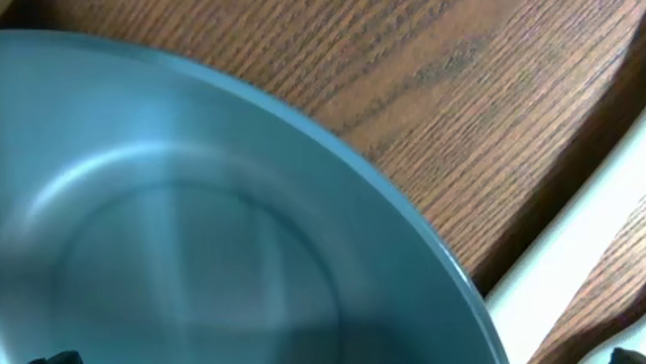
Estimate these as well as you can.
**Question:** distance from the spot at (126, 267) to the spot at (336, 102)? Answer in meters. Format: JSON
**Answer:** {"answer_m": 0.08}

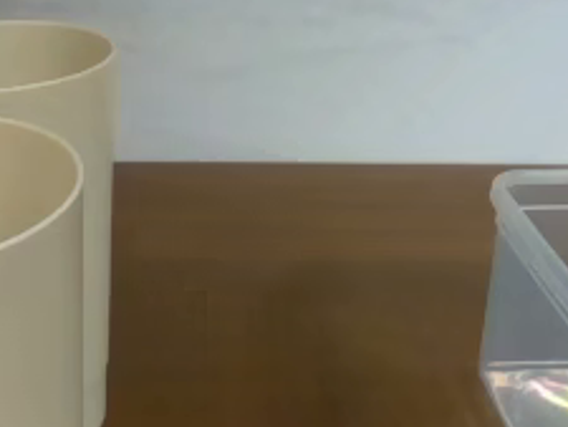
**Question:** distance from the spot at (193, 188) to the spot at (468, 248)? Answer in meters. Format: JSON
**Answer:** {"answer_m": 0.19}

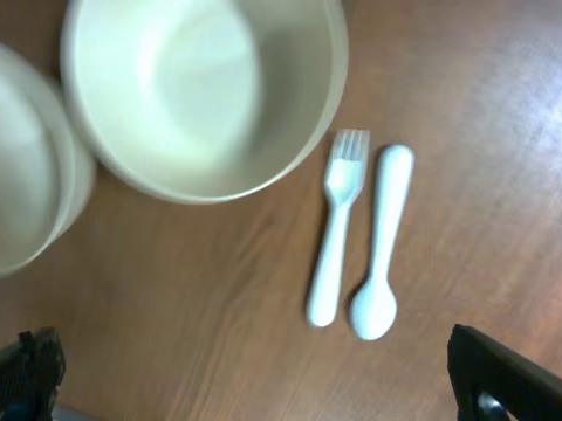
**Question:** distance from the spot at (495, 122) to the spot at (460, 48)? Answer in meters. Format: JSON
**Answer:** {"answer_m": 0.06}

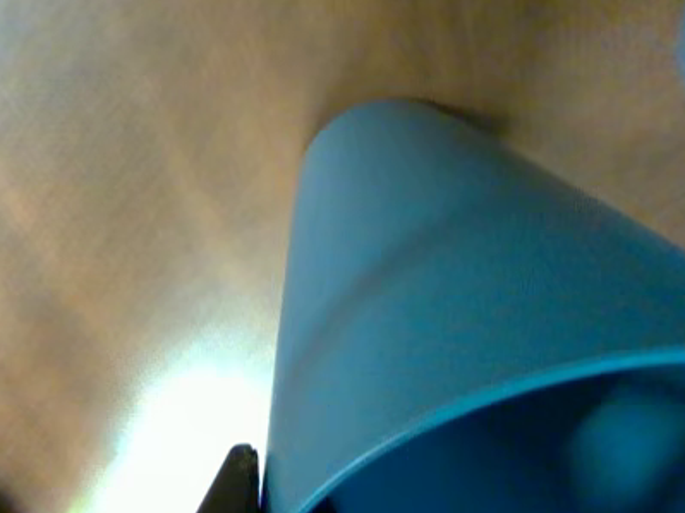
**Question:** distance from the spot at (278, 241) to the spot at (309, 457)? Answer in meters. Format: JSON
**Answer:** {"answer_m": 0.17}

